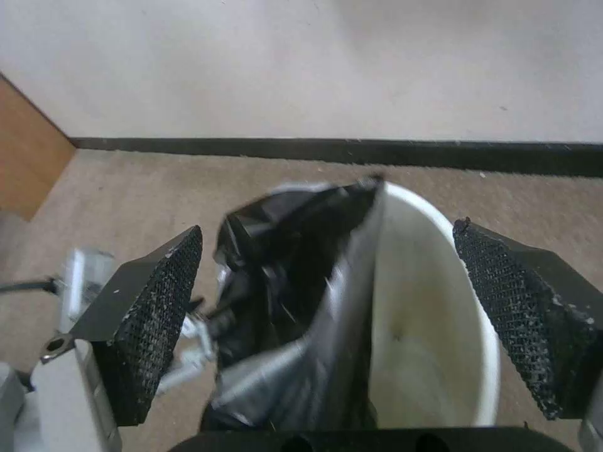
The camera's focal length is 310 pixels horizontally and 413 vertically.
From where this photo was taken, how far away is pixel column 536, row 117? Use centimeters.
Approximately 49.2 centimeters
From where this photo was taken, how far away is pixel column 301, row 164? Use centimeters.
Approximately 79.0 centimeters
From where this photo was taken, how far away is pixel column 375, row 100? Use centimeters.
Approximately 59.1 centimeters
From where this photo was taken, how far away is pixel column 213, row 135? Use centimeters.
Approximately 88.7 centimeters
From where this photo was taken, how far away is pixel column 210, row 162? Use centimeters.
Approximately 92.5 centimeters
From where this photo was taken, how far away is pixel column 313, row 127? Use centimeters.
Approximately 70.8 centimeters
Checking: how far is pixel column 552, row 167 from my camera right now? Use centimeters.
Approximately 52.0 centimeters
